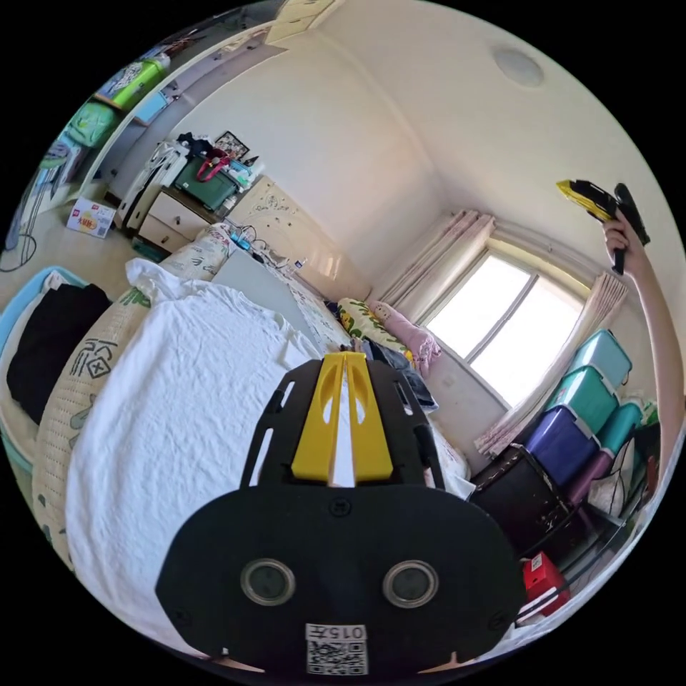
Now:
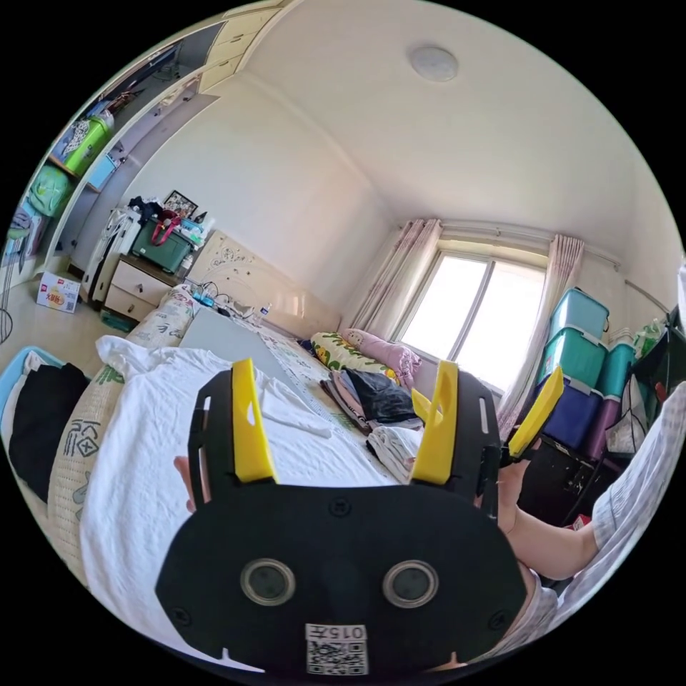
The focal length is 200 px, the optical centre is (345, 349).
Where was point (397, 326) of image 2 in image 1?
[426, 311]
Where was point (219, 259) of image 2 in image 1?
[262, 204]
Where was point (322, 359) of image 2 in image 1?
[345, 324]
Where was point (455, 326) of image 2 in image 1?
[482, 327]
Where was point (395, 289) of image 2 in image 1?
[433, 274]
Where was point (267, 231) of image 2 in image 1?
[317, 186]
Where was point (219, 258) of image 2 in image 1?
[262, 204]
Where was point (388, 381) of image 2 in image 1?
[406, 362]
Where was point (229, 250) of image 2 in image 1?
[274, 198]
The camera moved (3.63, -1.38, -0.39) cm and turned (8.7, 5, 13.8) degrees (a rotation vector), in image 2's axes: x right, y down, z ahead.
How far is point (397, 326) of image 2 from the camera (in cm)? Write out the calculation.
Match in image 1: (426, 311)
Lens distortion: small
With the camera's turn undone = (426, 311) rotated by (-8.7, -5, -13.8) degrees = (398, 327)
Parallax in x = 398 − 397 = 1 px, too small to triangulate
Estimated depth ≈ 284.7 cm
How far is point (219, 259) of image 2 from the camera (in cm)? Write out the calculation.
Match in image 1: (262, 204)
Lens distortion: too large to triangulate
Estimated depth ≈ 185.4 cm
